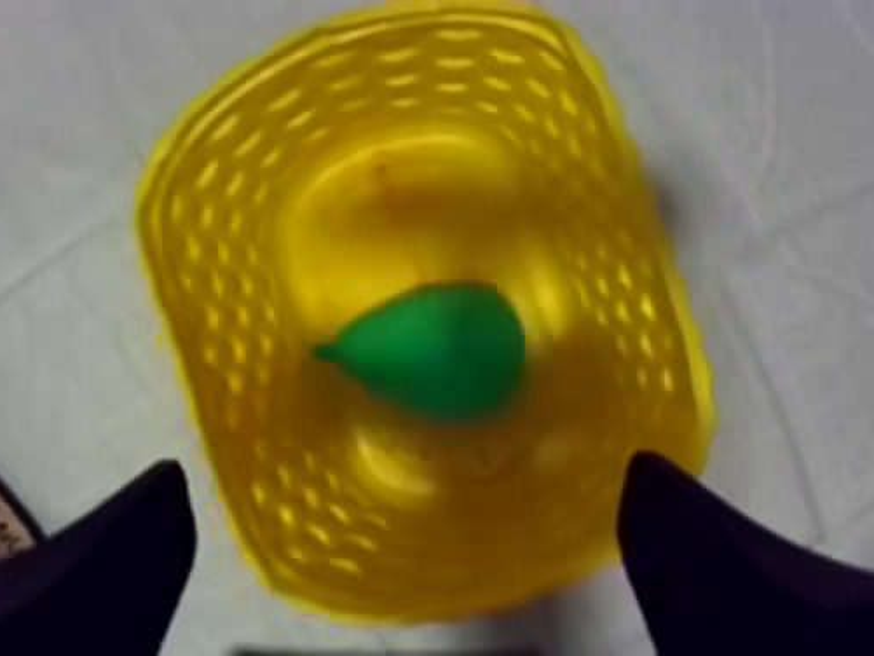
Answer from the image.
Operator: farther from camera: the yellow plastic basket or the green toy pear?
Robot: The yellow plastic basket
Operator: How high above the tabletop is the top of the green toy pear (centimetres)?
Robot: 5.5 centimeters
